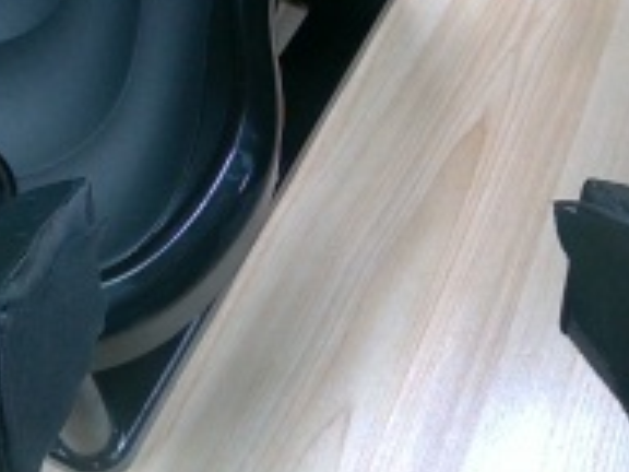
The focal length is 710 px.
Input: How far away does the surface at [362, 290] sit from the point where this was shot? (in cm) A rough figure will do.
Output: 27cm.
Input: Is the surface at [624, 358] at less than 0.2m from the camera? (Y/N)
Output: Y.
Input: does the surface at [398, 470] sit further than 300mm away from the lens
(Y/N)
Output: N.
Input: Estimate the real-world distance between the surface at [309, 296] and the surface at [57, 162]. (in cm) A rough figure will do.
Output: 12cm.
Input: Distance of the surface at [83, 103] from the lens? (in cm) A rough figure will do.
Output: 16cm.
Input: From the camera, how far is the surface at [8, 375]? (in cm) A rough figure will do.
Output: 7cm.
